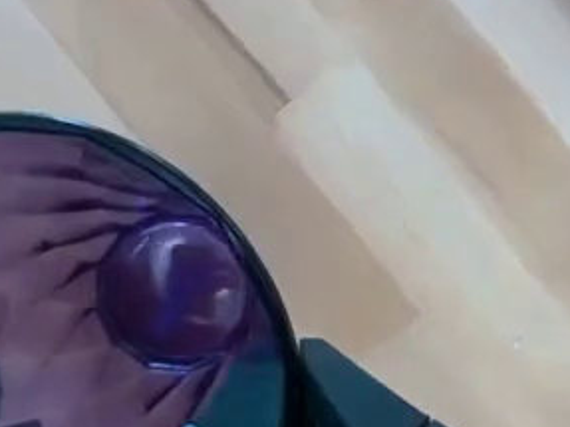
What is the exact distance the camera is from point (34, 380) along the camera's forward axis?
0.403ft

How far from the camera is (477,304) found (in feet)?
0.85

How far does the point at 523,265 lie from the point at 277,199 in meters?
0.10

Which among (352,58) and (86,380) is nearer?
(86,380)

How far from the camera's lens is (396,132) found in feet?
0.85

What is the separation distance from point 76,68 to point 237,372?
0.20 m

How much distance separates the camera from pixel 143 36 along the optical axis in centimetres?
25.7

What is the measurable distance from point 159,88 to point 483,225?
13.8 centimetres

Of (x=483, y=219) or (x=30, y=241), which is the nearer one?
(x=30, y=241)

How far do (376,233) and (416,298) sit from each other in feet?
0.10

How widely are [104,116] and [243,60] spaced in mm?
59

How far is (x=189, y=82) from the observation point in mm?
257

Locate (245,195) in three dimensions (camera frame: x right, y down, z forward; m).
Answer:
(-0.016, -0.007, 0.255)

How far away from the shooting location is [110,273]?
132 millimetres

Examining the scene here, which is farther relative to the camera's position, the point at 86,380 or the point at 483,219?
the point at 483,219

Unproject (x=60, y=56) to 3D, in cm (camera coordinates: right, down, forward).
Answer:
(-8.9, -6.2, 25.4)

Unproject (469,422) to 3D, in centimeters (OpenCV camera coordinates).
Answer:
(7.3, 8.3, 25.4)

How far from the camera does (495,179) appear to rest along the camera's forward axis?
262mm

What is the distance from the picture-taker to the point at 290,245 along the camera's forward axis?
0.26 metres

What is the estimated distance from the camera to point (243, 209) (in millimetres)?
255

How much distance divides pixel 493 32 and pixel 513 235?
0.08 meters
